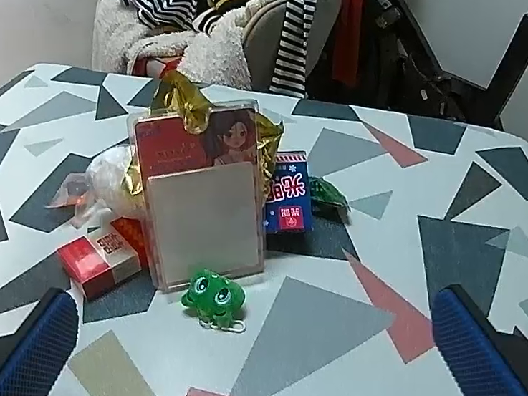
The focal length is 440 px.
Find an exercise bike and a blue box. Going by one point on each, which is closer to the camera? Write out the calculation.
Exercise bike: pixel (392, 77), depth ≈ 125.9 cm
Blue box: pixel (289, 200), depth ≈ 42.6 cm
Comparison: 42.6 < 125.9
Answer: blue box
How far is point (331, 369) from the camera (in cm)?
32.2
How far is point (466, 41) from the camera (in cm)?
127.4
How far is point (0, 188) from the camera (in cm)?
49.4
